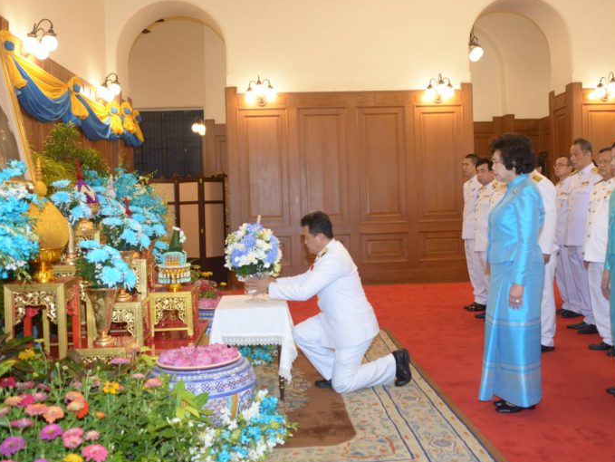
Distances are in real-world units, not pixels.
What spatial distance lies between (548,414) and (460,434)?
69 centimetres

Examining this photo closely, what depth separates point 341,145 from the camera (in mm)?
9590

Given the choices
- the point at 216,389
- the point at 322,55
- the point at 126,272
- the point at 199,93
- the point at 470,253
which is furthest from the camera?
the point at 199,93

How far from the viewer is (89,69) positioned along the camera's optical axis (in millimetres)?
8487

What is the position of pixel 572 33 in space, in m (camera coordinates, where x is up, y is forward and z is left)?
(3.10, 9.54, -4.16)

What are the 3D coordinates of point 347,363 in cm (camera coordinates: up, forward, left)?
(-88, 413, -27)

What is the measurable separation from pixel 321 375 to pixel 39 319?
2.11 meters

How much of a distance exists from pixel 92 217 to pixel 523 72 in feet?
35.0

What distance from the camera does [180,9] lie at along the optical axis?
31.9 feet

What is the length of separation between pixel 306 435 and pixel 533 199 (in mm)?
1885

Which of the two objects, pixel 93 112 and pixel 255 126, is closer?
pixel 93 112

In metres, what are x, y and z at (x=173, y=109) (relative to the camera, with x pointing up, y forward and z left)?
(2.97, 15.11, 3.27)

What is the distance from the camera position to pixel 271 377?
4.60 metres

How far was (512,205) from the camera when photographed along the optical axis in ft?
11.8

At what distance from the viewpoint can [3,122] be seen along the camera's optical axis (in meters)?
5.06

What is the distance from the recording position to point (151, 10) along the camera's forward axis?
9.48 metres

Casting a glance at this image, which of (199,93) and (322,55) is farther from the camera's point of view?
(199,93)

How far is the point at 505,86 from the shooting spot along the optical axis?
13.1 metres

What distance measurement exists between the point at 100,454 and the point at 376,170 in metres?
8.08

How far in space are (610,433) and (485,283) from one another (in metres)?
3.48

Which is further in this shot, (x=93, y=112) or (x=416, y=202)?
(x=416, y=202)

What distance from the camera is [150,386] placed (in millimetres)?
2550

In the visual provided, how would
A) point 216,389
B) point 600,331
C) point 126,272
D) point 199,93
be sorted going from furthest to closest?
point 199,93
point 600,331
point 126,272
point 216,389
